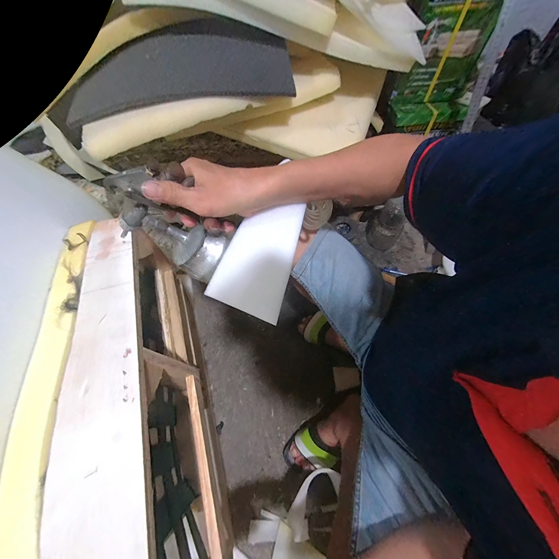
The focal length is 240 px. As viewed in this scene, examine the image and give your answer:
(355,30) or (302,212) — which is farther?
(355,30)

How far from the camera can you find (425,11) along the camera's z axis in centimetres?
62.2

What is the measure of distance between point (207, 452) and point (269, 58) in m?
0.802

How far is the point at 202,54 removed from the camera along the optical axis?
516 millimetres

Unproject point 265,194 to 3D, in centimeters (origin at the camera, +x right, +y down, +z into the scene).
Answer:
(-1.6, -9.6, 27.0)

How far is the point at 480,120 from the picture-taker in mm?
894

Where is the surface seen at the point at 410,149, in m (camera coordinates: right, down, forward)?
(0.161, -0.159, 0.290)

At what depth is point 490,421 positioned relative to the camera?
18.5cm

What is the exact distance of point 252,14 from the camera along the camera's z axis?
0.473 metres

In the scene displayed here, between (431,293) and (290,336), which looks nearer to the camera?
(431,293)

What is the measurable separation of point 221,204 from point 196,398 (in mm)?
380

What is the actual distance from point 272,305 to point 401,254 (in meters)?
0.771

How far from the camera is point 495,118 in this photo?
34.77 inches

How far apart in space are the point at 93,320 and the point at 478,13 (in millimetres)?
1132

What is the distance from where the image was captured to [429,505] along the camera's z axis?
1.114 ft

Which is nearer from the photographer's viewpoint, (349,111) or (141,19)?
(141,19)

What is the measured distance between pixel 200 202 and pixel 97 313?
0.734ft

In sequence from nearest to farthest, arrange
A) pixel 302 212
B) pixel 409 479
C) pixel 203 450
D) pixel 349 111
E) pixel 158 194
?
pixel 158 194 < pixel 302 212 < pixel 409 479 < pixel 203 450 < pixel 349 111

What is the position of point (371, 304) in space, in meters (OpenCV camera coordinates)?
(0.187, 0.050, 0.480)

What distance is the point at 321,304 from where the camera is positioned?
1.609ft

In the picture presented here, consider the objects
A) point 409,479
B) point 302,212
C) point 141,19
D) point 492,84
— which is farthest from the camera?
point 492,84

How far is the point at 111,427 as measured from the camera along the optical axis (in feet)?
0.876

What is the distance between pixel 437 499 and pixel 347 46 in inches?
33.88
